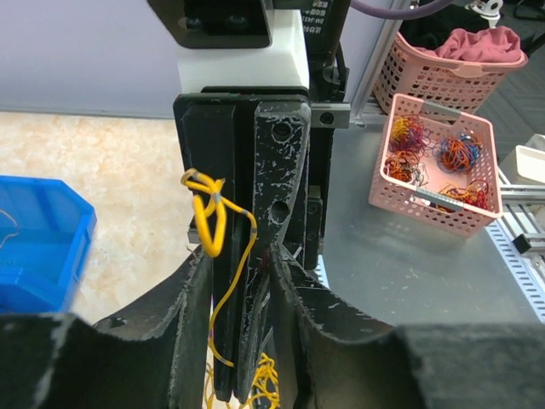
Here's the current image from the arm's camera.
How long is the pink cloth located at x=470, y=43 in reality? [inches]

approximately 6.9 inches

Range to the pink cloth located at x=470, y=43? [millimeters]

approximately 825 millimeters

